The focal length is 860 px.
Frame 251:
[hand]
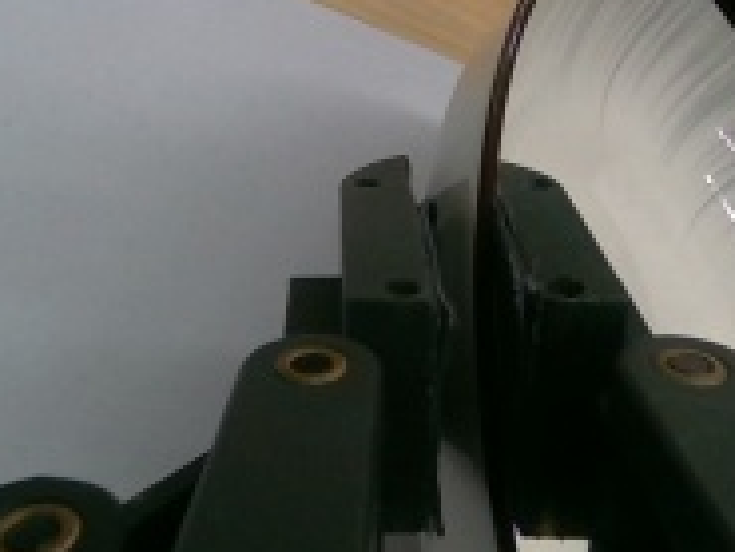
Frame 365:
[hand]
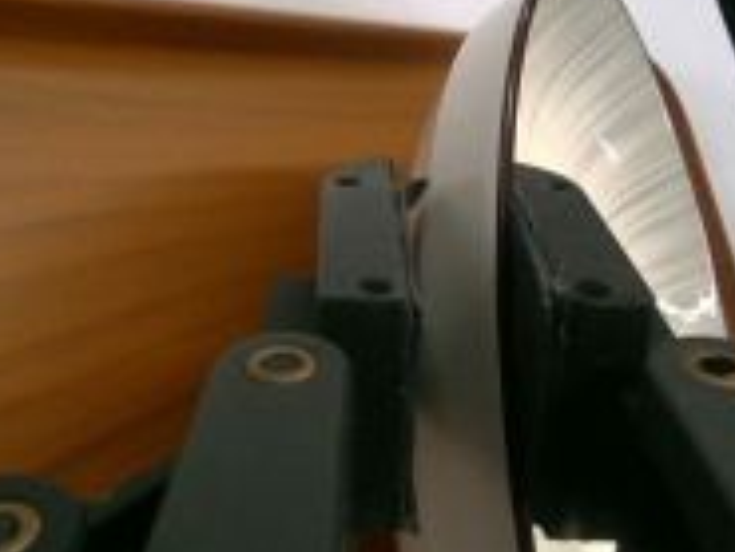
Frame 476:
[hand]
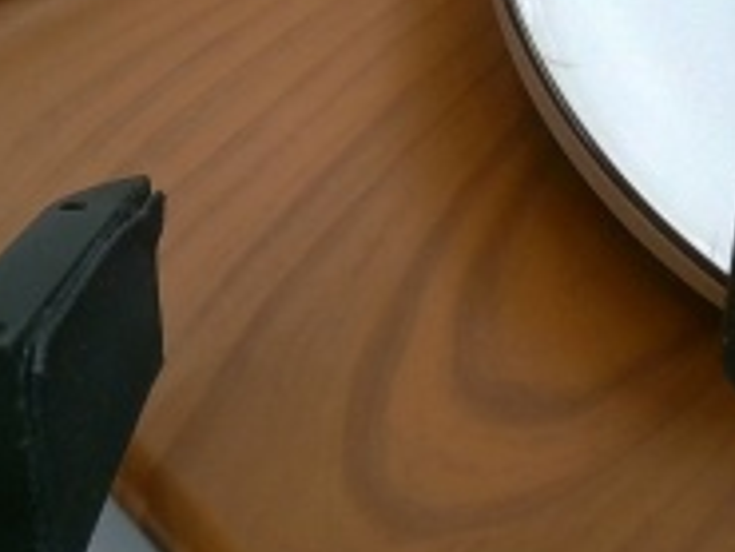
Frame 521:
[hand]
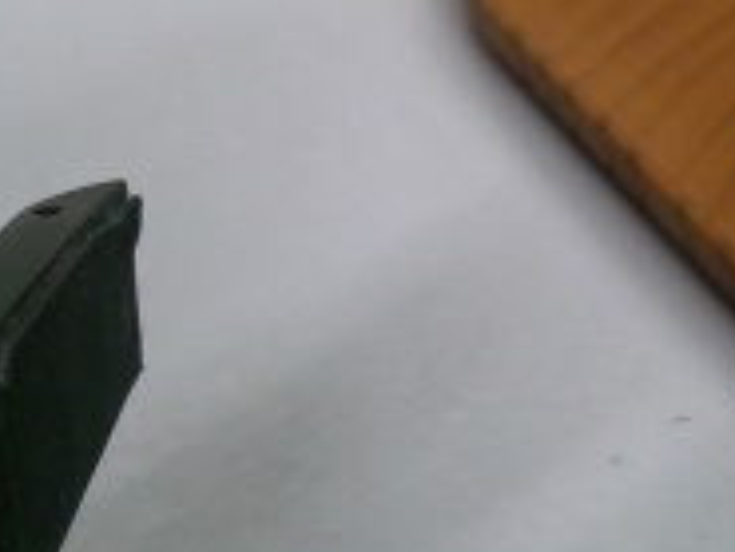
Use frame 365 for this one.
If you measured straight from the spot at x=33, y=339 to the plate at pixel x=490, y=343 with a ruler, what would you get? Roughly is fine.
3 inches

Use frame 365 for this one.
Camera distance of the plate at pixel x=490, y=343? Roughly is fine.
3 inches

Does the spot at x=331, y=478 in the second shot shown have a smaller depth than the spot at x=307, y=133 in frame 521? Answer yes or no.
Yes

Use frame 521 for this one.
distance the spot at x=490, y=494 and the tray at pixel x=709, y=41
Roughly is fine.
5 inches

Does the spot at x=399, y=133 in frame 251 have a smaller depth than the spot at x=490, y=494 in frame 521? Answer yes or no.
No

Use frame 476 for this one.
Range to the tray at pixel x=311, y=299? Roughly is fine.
6 inches

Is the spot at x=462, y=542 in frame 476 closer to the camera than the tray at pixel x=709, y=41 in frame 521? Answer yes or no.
Yes

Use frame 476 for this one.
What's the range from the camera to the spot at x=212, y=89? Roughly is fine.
6 inches

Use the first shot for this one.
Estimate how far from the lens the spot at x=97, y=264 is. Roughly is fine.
5 inches

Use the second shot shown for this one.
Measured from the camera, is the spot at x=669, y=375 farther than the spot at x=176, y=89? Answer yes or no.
No

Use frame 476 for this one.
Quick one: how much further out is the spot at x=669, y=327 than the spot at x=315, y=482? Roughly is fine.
1 inch

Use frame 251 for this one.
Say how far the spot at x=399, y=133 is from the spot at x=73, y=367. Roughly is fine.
4 inches

